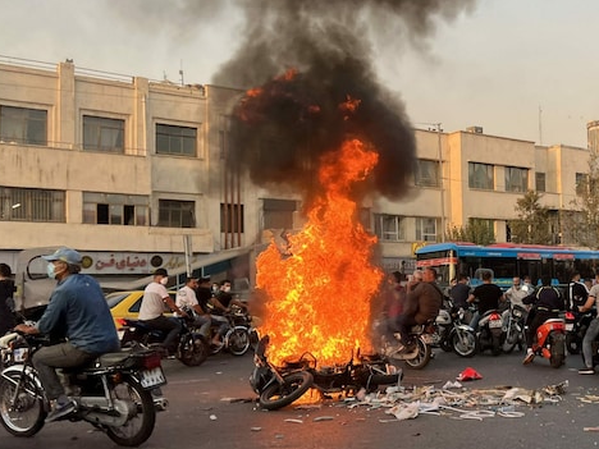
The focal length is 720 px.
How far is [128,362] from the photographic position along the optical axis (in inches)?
249

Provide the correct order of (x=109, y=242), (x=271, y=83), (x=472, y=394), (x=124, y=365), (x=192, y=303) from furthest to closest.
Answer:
(x=109, y=242) > (x=192, y=303) > (x=271, y=83) > (x=472, y=394) > (x=124, y=365)

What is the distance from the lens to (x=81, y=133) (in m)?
31.8

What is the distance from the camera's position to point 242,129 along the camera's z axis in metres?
11.4

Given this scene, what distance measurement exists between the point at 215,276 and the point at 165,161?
6.59 metres

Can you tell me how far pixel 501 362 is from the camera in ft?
41.1

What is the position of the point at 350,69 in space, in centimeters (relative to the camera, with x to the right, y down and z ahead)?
(75, -230, 1061)

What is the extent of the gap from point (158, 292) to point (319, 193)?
3.85m

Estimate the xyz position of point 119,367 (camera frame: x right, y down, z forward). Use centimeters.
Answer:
(-157, 126, 634)

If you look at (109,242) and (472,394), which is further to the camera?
(109,242)

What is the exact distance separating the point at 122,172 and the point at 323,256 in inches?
939

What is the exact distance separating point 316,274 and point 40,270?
22.1 ft

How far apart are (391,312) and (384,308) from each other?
13 centimetres

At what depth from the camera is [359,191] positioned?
10124 mm

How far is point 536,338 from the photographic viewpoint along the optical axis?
1204 centimetres

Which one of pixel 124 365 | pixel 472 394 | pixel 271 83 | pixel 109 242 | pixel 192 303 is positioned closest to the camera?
pixel 124 365

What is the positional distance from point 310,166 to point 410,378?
11.8 feet

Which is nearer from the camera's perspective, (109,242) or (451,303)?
(451,303)

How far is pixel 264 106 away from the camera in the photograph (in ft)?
35.3

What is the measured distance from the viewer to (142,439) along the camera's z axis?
253 inches

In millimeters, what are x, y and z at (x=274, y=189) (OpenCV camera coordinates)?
(-379, -527, 10929)

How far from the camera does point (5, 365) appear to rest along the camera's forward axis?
826 centimetres

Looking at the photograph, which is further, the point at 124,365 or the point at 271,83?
the point at 271,83
